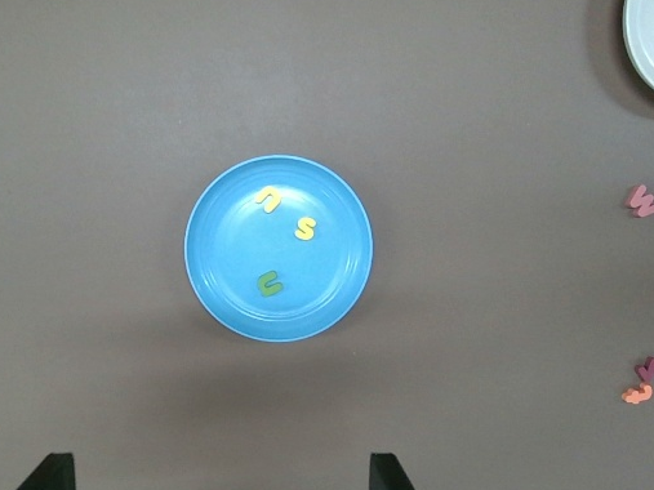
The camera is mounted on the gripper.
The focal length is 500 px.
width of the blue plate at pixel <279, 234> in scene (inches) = 8
